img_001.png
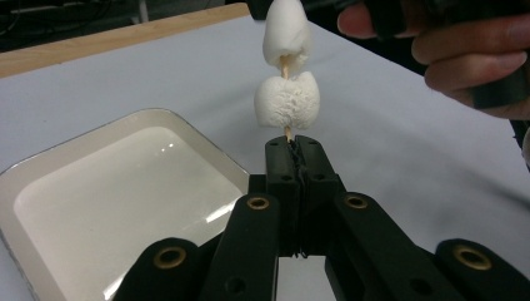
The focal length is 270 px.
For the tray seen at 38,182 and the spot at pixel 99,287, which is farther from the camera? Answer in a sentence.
Of the pair the tray seen at 38,182 and the spot at pixel 99,287, the one farther out is the tray seen at 38,182.
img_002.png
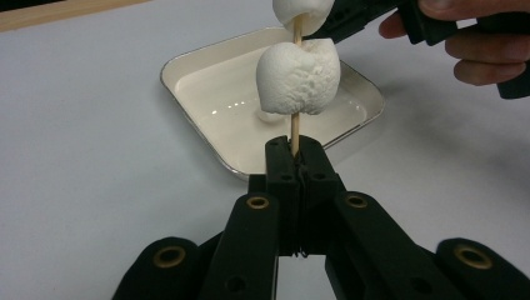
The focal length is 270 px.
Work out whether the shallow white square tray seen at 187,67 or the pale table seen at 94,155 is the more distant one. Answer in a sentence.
Between the shallow white square tray seen at 187,67 and the pale table seen at 94,155, the object deeper in the scene is the shallow white square tray.
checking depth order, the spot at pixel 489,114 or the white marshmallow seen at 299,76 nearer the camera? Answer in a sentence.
Depth-wise, of the spot at pixel 489,114 and the white marshmallow seen at 299,76, the nearer is the white marshmallow seen at 299,76.
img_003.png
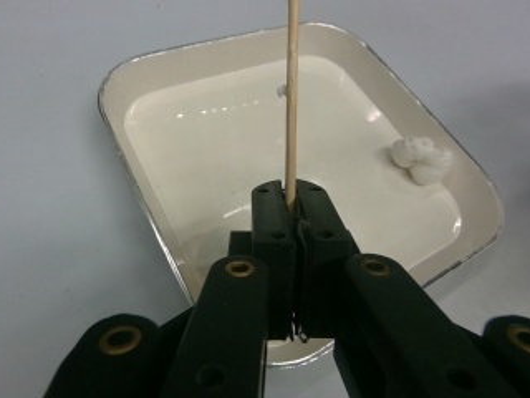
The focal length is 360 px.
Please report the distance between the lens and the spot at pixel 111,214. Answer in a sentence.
The camera sees the spot at pixel 111,214 at a depth of 14.7 centimeters.
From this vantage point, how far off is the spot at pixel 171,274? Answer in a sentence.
The range from the camera to the spot at pixel 171,274 is 14.0 centimeters.
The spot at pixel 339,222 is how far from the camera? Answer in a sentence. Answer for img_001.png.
From the look of it, the spot at pixel 339,222 is 6.8 centimeters from the camera.
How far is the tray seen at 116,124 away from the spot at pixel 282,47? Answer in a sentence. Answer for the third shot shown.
Measured in 3D, the distance from the tray seen at 116,124 to the spot at pixel 282,47 is 10.6 centimeters.
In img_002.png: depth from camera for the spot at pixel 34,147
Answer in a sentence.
The range from the camera to the spot at pixel 34,147 is 20.0 centimeters.
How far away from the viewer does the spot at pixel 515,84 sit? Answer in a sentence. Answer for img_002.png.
The camera is separated from the spot at pixel 515,84 by 18.7 centimeters.
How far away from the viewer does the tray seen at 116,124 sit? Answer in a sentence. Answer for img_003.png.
The distance from the camera to the tray seen at 116,124 comes out to 16.0 centimeters.
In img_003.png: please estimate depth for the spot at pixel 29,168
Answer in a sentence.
The spot at pixel 29,168 is at a depth of 15.0 centimeters.
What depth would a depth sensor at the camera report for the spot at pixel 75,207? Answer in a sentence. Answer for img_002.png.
The scene depth at the spot at pixel 75,207 is 17.3 centimeters.
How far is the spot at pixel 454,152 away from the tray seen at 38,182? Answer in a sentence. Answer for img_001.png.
Taking depth into account, the spot at pixel 454,152 and the tray seen at 38,182 are 41.3 centimeters apart.
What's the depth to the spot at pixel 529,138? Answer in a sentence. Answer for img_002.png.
The distance between the lens and the spot at pixel 529,138 is 23.2 centimeters.
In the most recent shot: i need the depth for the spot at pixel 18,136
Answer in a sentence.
The camera is separated from the spot at pixel 18,136 by 15.7 centimeters.
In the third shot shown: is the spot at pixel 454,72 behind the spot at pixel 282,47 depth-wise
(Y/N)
Y.
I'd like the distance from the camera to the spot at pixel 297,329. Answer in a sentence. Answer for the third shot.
Relative to the camera, the spot at pixel 297,329 sits at a depth of 8.1 centimeters.
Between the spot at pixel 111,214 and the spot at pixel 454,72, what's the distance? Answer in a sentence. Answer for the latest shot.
The distance of the spot at pixel 111,214 from the spot at pixel 454,72 is about 23.4 centimeters.
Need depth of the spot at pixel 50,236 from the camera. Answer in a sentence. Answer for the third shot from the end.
The distance from the camera to the spot at pixel 50,236 comes out to 18.9 centimeters.
